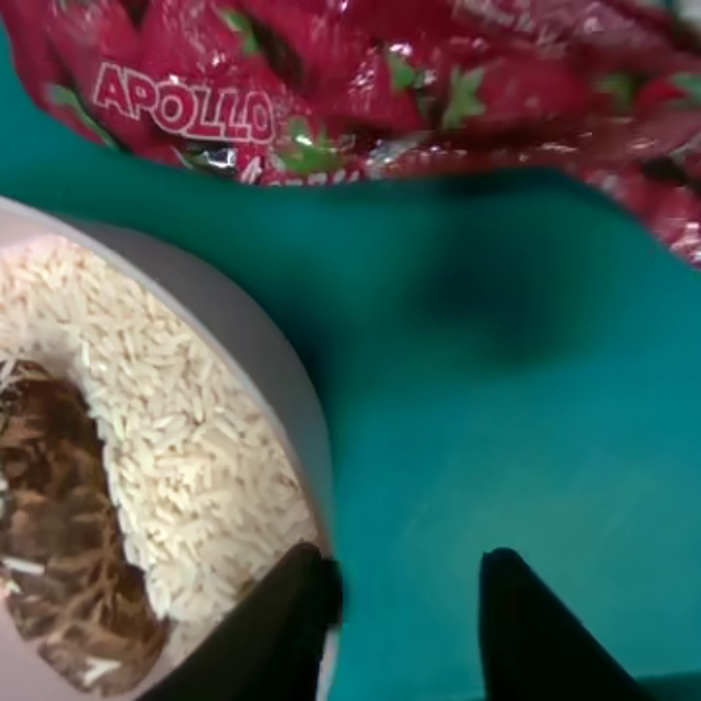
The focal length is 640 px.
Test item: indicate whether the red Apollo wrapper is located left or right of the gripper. Left.
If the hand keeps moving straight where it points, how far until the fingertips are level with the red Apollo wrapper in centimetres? Looks like 3.4 cm.
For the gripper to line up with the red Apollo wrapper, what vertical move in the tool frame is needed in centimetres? Estimate: 6.6 cm up.
